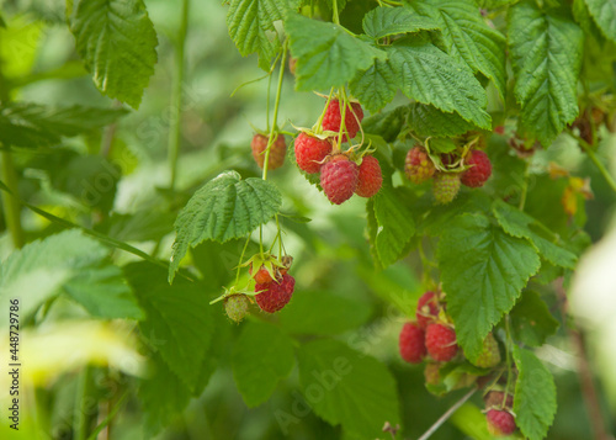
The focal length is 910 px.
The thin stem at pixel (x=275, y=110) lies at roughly 14.3 in from the camera.
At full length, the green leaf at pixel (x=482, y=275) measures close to 2.4 in.
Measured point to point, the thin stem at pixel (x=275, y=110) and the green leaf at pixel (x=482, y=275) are 4.5 in apart.
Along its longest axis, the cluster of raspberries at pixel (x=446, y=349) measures 2.8 in.
